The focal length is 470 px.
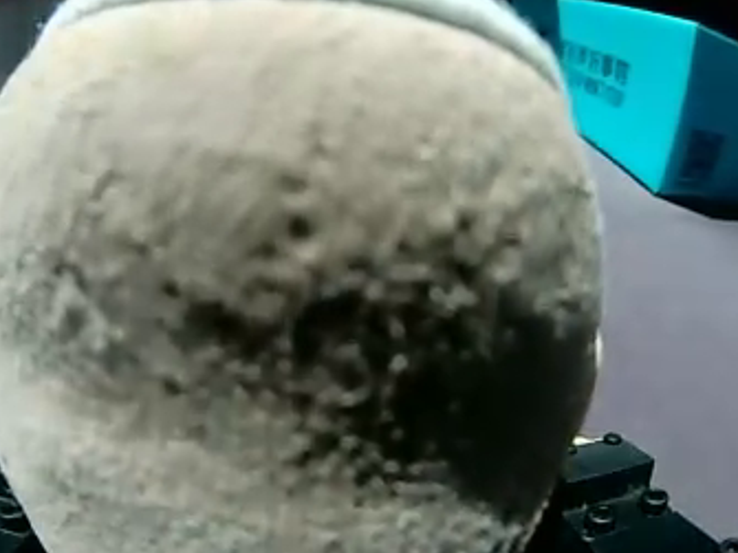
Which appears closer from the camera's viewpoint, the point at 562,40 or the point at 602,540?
the point at 602,540

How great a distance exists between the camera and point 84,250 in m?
0.036

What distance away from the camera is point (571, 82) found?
0.430 m

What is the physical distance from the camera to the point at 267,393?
0.134 ft

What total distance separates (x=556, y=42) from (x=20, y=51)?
842mm

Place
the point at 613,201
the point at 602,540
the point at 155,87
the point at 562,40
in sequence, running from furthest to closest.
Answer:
the point at 562,40
the point at 613,201
the point at 602,540
the point at 155,87

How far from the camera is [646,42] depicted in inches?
11.80

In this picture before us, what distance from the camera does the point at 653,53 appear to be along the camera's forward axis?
0.295m

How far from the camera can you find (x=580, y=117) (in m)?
0.424

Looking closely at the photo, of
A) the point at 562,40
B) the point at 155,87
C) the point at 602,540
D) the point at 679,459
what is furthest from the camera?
the point at 562,40

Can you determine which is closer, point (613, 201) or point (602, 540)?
point (602, 540)

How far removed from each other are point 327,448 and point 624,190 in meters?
0.359

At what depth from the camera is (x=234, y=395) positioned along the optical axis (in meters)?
0.041

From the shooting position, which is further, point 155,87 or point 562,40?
point 562,40

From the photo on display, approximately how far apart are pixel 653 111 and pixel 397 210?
0.379m

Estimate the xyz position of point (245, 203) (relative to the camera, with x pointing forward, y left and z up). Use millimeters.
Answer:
(37, 10, 6)

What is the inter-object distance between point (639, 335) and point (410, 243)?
0.191m

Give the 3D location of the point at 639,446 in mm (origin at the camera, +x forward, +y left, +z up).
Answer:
(136, -97, -60)

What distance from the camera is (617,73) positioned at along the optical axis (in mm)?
349

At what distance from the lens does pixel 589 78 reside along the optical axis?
0.397m

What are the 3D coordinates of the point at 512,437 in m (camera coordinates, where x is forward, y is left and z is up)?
(0.047, -0.016, -0.018)
